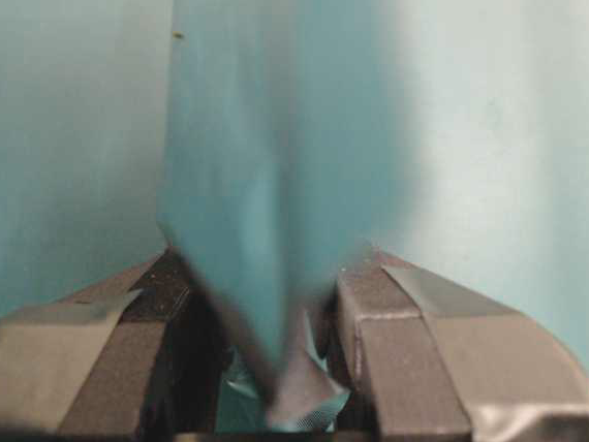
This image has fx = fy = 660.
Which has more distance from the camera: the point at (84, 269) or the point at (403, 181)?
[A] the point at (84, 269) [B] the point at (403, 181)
B
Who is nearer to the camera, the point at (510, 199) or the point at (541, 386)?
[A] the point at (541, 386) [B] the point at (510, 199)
A
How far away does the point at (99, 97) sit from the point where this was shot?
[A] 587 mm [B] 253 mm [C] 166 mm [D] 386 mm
C
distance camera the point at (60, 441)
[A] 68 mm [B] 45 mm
A
